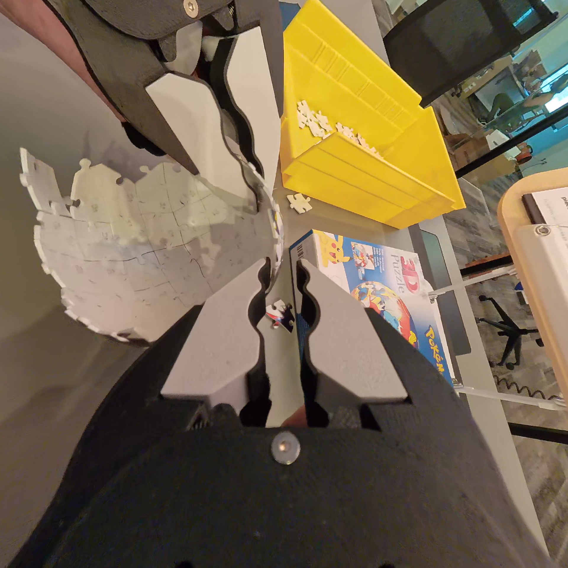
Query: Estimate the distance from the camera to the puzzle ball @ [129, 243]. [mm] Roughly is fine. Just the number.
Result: 174
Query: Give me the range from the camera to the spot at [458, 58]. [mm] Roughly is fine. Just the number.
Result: 846
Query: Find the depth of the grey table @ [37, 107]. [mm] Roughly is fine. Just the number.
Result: 187
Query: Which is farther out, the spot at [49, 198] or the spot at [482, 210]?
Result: spot at [482, 210]
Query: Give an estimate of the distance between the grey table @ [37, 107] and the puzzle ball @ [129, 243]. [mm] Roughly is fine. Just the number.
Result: 136
